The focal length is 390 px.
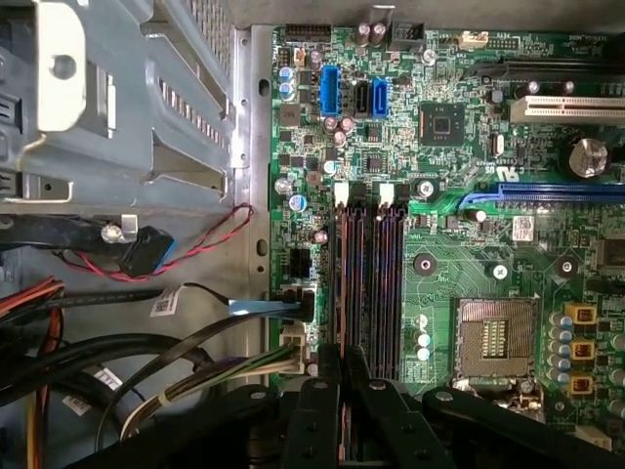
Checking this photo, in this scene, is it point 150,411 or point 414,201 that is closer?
point 150,411

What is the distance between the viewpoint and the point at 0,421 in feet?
0.70

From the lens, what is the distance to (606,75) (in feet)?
0.62

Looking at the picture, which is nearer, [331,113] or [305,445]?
[305,445]

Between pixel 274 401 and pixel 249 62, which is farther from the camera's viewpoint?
pixel 249 62

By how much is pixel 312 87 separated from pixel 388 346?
13.7 cm

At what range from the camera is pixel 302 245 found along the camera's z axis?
0.650ft

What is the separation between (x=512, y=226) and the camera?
20.0 cm

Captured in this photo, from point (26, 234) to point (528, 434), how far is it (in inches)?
5.74

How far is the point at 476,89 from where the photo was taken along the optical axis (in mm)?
196

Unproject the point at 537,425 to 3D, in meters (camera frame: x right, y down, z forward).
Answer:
(0.053, 0.044, 0.090)

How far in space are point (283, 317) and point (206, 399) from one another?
0.08 metres

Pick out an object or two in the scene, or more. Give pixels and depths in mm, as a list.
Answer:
- metal drive cage [117, 97]: 74 mm
- CPU socket [495, 337]: 203 mm
- ram [339, 274]: 195 mm

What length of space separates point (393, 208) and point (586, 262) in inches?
4.42

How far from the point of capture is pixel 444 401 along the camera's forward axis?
10.4 cm

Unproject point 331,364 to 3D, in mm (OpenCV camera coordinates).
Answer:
(7, 46, 140)

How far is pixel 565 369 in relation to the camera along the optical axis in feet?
0.67

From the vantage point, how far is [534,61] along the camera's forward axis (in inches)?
7.38
